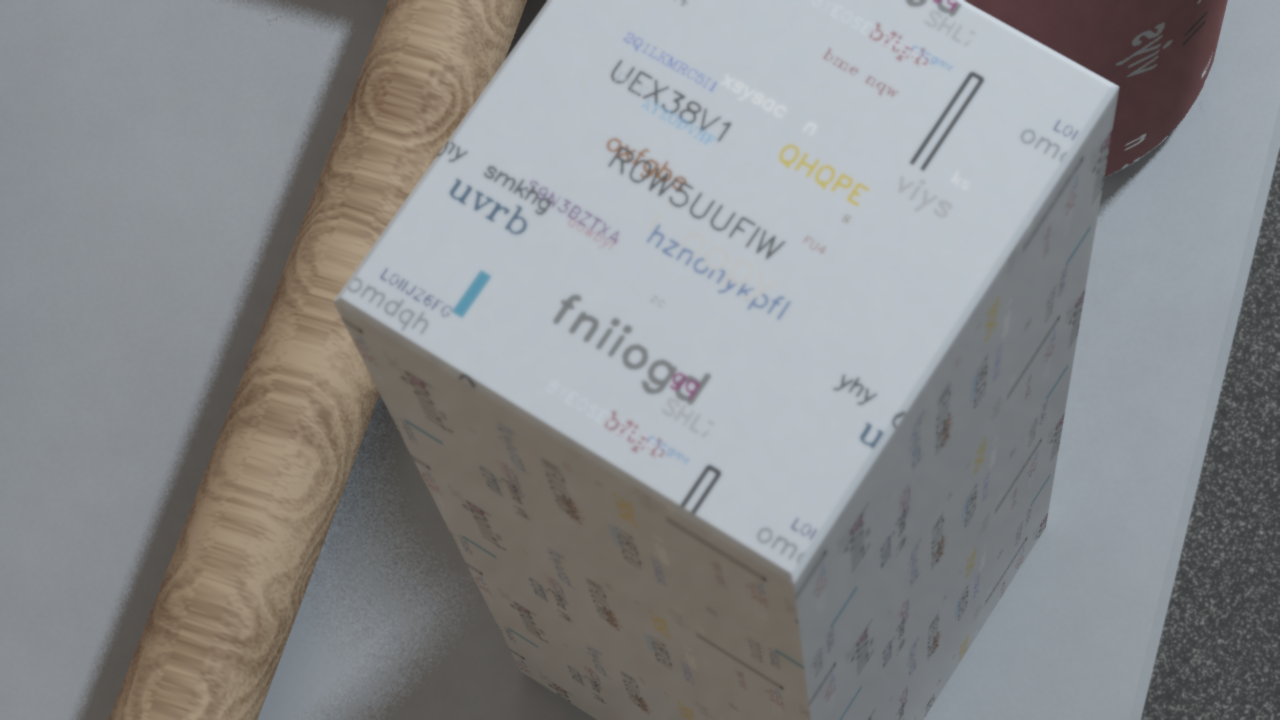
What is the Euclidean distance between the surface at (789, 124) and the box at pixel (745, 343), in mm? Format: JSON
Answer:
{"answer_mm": 28}
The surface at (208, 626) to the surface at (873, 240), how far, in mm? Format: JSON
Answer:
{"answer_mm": 212}
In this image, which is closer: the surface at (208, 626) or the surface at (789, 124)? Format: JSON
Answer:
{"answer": "surface at (789, 124)"}
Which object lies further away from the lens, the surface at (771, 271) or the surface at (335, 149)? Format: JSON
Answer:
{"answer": "surface at (335, 149)"}
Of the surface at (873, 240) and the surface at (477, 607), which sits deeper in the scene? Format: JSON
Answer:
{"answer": "surface at (477, 607)"}
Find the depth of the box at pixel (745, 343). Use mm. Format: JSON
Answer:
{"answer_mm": 372}
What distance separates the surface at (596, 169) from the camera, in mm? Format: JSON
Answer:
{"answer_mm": 381}
